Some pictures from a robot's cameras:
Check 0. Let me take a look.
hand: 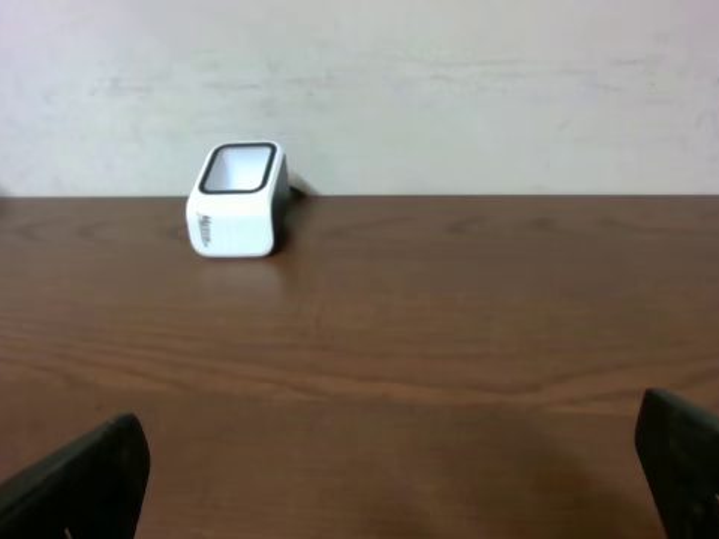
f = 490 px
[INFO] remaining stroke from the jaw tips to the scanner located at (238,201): 382 mm.
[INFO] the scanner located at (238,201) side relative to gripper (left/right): Left.
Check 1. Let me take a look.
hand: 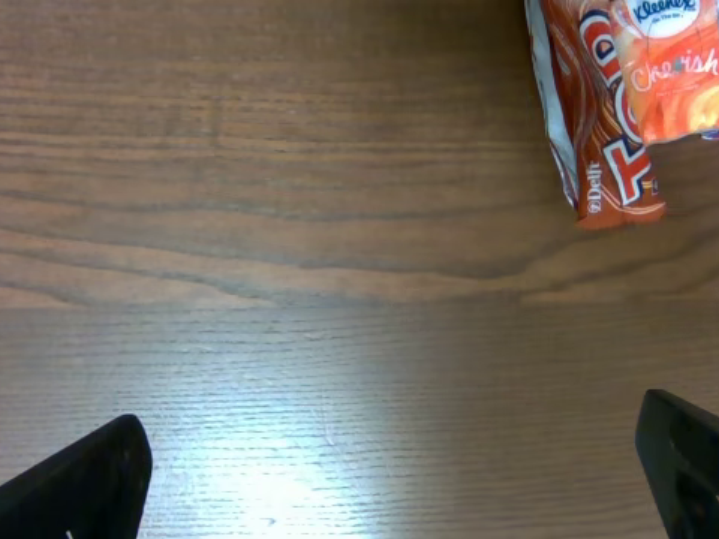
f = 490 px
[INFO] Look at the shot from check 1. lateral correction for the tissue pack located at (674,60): Right.
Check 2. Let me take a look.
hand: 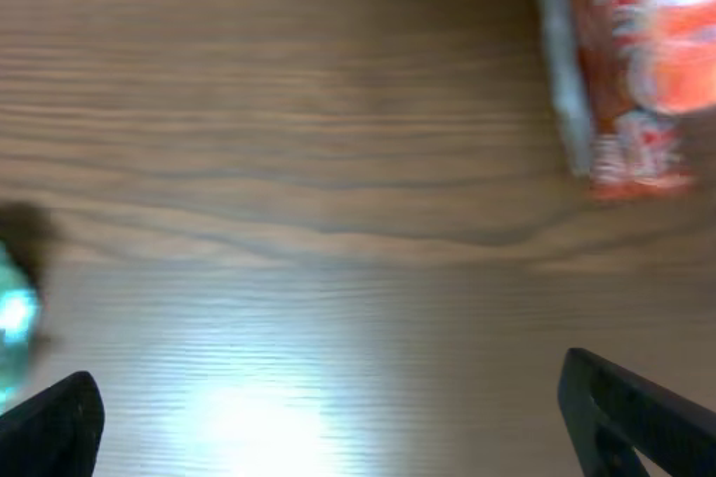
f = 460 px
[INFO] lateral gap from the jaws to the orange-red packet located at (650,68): 159 mm to the right.
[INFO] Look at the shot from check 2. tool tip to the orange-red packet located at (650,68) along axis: 159 mm.
